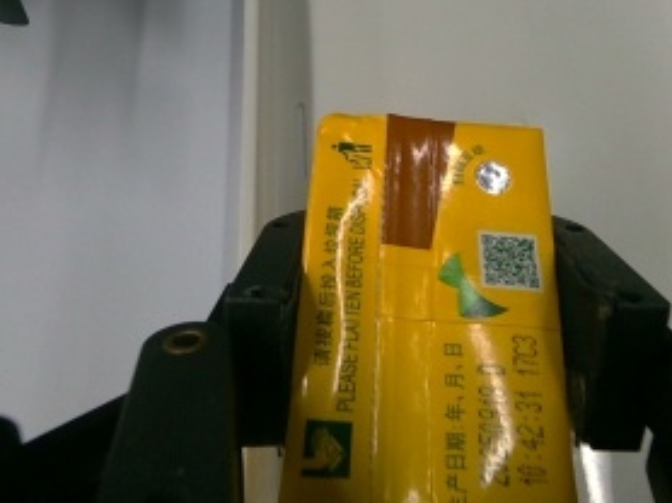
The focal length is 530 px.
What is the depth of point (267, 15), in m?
0.209
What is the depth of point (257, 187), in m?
0.173
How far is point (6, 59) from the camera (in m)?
0.237
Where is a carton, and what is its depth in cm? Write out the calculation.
Pixel: (426, 322)
Endpoints: (303, 308), (557, 308)
Size in pixels = 557 - 303 = 254 px
Real size: about 3.9 cm
Depth = focal length * real size / size in pixels = 530 * 3.9 / 254 = 8.1 cm
